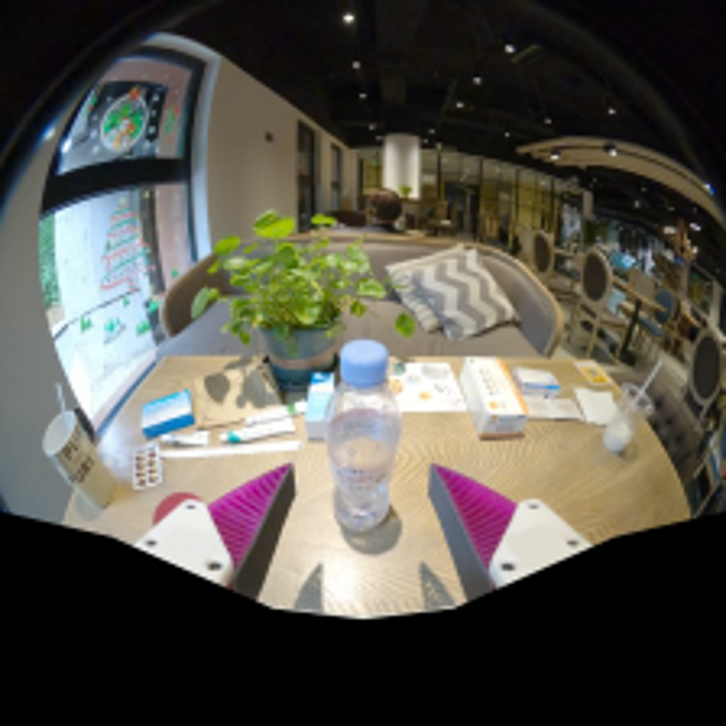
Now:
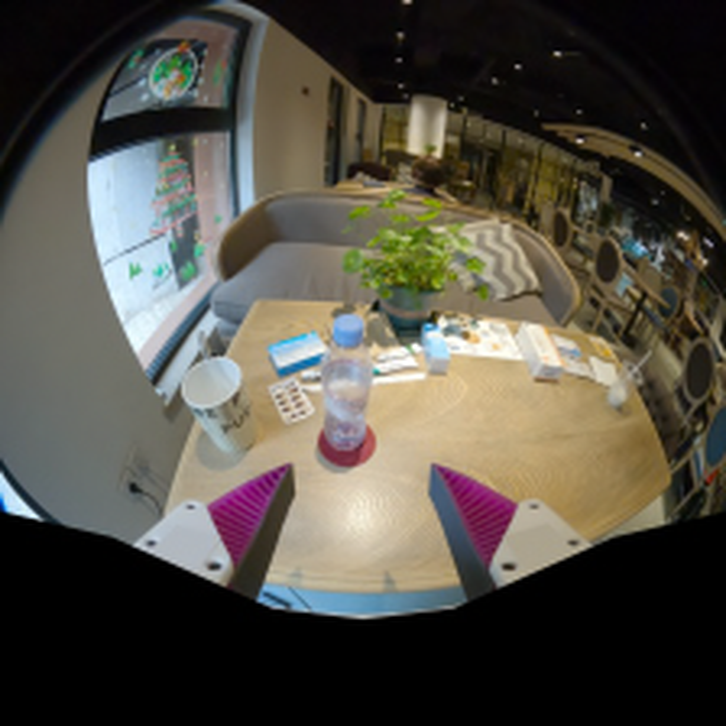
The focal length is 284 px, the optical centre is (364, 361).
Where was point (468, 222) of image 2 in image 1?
[427, 254]
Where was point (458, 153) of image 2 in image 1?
[437, 193]
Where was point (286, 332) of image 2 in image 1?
[172, 390]
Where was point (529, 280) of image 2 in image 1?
[503, 309]
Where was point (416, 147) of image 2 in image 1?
[392, 191]
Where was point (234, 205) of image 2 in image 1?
[193, 260]
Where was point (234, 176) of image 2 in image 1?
[191, 229]
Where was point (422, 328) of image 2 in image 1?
[311, 381]
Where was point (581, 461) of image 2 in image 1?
hidden
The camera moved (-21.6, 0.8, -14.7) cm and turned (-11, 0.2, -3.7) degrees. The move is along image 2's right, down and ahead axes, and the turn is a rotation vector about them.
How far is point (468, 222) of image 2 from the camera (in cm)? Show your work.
In image 1: (427, 254)
Lens distortion: too large to triangulate
Depth by eye ≈ 136.7 cm
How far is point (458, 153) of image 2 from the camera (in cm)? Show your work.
In image 1: (437, 193)
Lens distortion: too large to triangulate
Depth by eye ≈ 436.6 cm
